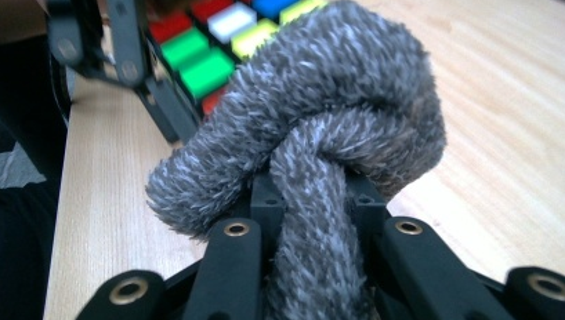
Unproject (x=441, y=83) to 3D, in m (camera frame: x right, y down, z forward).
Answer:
(0.153, -0.074, 0.289)

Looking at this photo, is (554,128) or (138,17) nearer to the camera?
(138,17)

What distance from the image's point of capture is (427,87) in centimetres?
7.9

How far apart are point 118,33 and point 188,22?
2.6 centimetres

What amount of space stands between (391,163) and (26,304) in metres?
0.25

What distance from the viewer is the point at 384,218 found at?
0.247ft

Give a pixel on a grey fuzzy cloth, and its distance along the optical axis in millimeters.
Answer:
[332, 117], 78 millimeters

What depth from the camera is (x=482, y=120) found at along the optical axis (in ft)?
0.84

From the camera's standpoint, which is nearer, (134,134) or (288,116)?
(288,116)

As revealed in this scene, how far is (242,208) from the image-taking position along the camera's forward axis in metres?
0.09

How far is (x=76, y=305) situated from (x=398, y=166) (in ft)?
0.61

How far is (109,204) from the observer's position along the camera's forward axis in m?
0.21

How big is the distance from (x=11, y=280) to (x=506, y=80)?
1.436 ft

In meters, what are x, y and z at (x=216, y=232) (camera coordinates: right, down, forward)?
(-0.015, 0.017, 0.068)

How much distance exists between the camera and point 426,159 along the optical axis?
90 mm

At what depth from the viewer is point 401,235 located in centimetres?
6.8

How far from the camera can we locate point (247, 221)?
7.2cm

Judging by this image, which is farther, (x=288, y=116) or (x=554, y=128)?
(x=554, y=128)
